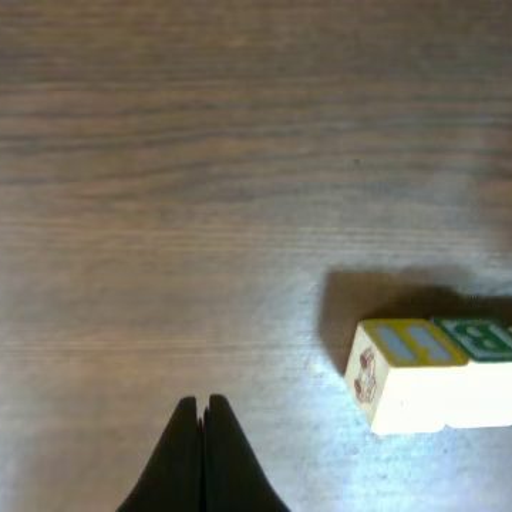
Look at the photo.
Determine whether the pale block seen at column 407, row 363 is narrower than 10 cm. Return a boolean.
True

